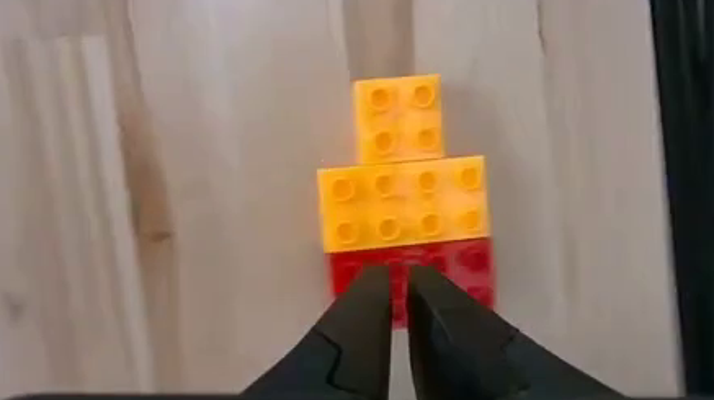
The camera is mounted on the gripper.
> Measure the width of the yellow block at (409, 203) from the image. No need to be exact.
0.03 m
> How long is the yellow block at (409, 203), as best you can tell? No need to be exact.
0.06 m
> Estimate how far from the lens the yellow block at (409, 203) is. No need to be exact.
0.20 m
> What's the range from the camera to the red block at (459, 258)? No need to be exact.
0.20 m
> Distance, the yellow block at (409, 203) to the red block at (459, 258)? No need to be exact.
0.03 m
